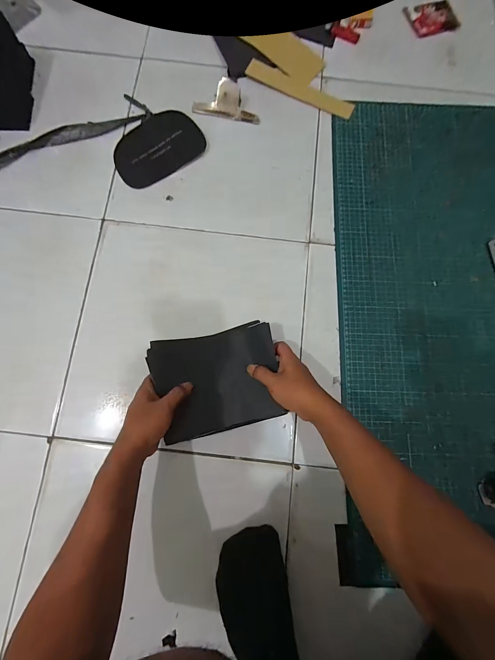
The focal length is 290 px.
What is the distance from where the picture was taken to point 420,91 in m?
0.634

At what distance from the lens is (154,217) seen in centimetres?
55.3

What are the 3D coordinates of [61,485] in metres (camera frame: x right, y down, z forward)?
(-0.308, 0.258, 0.472)

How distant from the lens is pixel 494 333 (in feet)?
1.684

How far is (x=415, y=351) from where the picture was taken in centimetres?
51.2

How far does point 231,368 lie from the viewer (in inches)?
18.34

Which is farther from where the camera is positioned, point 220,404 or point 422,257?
point 422,257

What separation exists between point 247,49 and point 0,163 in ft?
1.903

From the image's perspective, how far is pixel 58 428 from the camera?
480 millimetres

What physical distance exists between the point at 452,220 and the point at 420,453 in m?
0.448

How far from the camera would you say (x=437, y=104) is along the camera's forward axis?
0.607 meters

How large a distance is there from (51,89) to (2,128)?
13.1 cm

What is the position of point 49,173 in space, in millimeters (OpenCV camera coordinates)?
(-402, -317, 574)

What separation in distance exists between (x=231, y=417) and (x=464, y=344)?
1.419 ft

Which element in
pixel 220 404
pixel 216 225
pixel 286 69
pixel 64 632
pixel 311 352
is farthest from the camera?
pixel 286 69

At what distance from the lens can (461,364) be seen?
510 mm

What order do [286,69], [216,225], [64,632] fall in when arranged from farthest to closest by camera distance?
1. [286,69]
2. [216,225]
3. [64,632]

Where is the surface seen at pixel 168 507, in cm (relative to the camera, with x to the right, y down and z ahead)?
(-12.7, 28.4, 45.9)

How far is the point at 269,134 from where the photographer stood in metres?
0.594

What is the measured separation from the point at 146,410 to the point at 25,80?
0.743m

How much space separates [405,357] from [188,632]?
0.545 meters

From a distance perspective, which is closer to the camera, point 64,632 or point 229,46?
point 64,632

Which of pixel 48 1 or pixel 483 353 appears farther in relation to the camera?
pixel 48 1
